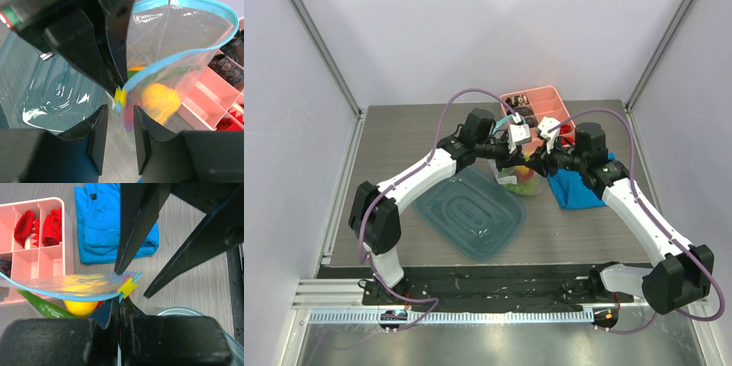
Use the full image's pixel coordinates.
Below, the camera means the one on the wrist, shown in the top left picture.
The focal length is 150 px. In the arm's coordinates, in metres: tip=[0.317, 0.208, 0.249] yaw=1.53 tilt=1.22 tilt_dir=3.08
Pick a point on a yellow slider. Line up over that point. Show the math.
Yellow slider: at (120, 97)
Spot straight below the gripper: (119, 109)
Error right in the picture ≈ 0.000 m
Error up in the picture ≈ 0.007 m
Picture right, in the arm's axes = (cos(yaw), sin(yaw)) = (cos(1.53), sin(1.53)) = (0.041, 0.999)
Picture up, in the arm's axes = (-sin(yaw), cos(yaw)) = (-0.999, 0.041)
Move = error right · picture right + error up · picture up = 0.000 · (0.041, 0.999) + 0.007 · (-0.999, 0.041) = (-0.007, 0.000) m
New position = tip + move = (0.317, 0.208) + (-0.007, 0.000) = (0.310, 0.208) m
Length of the move = √((-0.007)² + 0.000²) = 0.007 m
Lined up before the move (within 0.02 m)? 0.007 < 0.02, so yes
